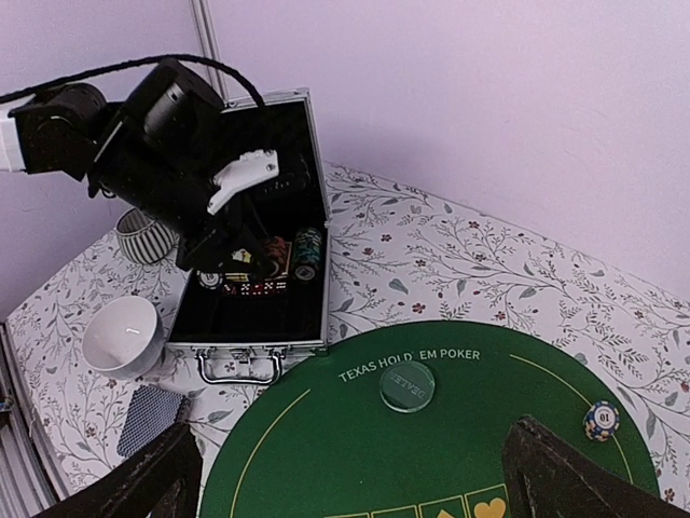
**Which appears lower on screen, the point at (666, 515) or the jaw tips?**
The point at (666, 515).

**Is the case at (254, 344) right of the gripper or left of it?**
Left.

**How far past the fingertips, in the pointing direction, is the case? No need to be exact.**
Roughly 26 centimetres.

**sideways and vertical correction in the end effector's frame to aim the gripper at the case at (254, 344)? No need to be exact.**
Left by 11 centimetres; down by 18 centimetres.

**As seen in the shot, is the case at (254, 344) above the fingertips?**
Yes.

